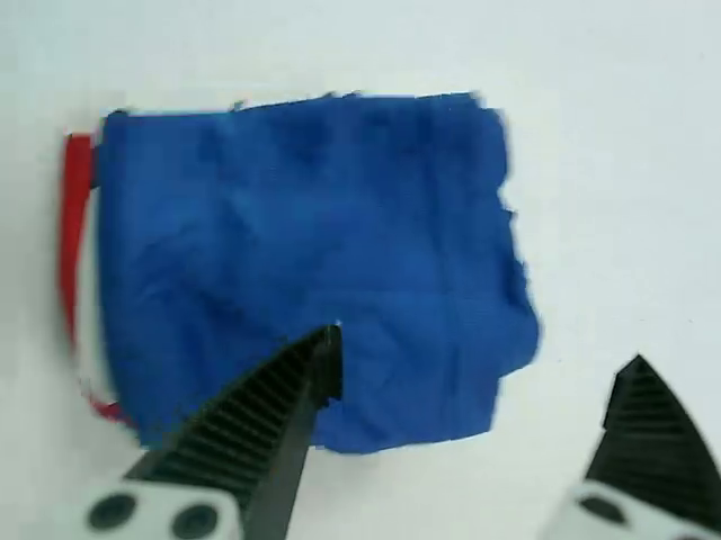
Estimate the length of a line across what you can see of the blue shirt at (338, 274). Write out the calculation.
True size ~ 19.3 cm
Opposite edges: (98, 295), (519, 260)
Size in the image = sqrt((519 - 98)**2 + (295 - 260)**2) = 422 px
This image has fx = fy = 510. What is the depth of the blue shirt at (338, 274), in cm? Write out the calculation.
Distance from the camera = focal length * true size / size in the image = 510 * 19.3 / 422 = 23.3 cm
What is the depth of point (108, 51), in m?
0.276
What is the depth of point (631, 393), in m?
0.104
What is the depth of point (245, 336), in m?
0.223
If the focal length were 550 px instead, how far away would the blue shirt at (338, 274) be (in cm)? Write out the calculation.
Distance from the camera = focal length * true size / size in the image = 550 * 19.3 / 422 = 25.2 cm
